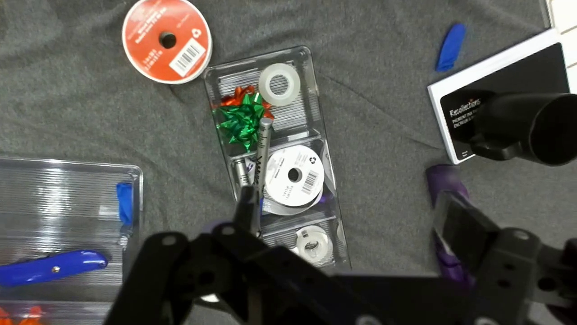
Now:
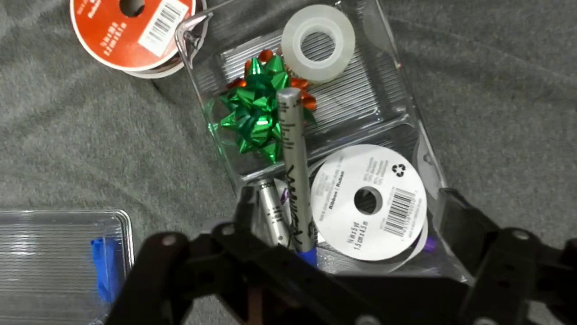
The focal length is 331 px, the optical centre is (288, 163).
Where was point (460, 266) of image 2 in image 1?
[336, 211]
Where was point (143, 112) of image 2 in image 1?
[160, 104]
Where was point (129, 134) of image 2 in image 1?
[147, 117]
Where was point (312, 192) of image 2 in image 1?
[266, 168]
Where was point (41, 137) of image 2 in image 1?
[78, 111]
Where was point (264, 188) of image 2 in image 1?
[239, 163]
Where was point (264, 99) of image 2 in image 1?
[249, 116]
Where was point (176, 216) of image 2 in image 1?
[178, 173]
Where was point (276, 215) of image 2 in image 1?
[245, 179]
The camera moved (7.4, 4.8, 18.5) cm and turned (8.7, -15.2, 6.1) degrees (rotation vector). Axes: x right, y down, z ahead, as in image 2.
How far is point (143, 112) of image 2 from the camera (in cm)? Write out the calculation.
Same point in image 1: (160, 104)
Lens distortion: small
Corrected for the turn = (160, 104) rotated by (-8.7, 15.2, -6.1) degrees = (252, 166)
Parallax in x = 252 - 143 = 109 px
Pixels from centre = 252 - 288 = -36 px
Depth = (focal length * move right - pixels from centre * move ahead) / parallax = (331 * 7.4 - (-36) * 18.5) / 109 = (2449.4 - (-666)) / 109 = 3115.4 / 109 = 28.6 cm
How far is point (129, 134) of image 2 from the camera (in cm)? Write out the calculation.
Same point in image 1: (147, 117)
Lens distortion: small
Corrected for the turn = (147, 117) rotated by (-8.7, 15.2, -6.1) degrees = (242, 179)
Parallax in x = 242 - 129 = 113 px
Pixels from centre = 242 - 288 = -46 px
Depth = (focal length * move right - pixels from centre * move ahead) / parallax = (331 * 7.4 - (-46) * 18.5) / 113 = (2449.4 - (-851)) / 113 = 3300.4 / 113 = 29.2 cm
